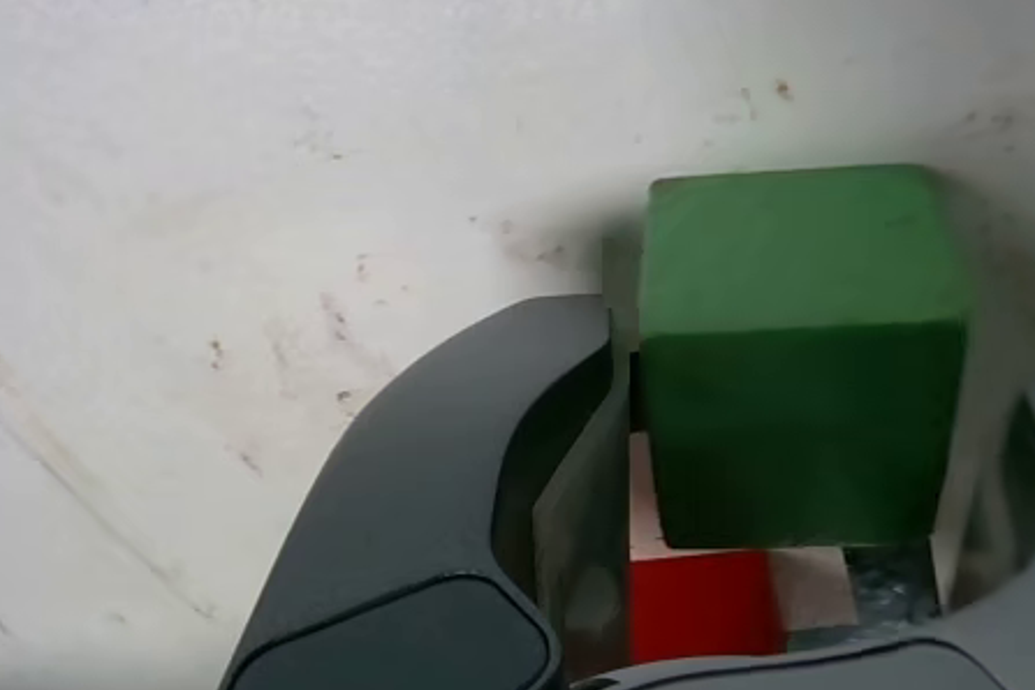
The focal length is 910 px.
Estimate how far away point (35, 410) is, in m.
0.172
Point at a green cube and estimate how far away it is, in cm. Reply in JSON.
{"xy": [804, 302], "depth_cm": 10.3}
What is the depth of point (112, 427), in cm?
17.3
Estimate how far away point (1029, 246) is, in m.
0.128
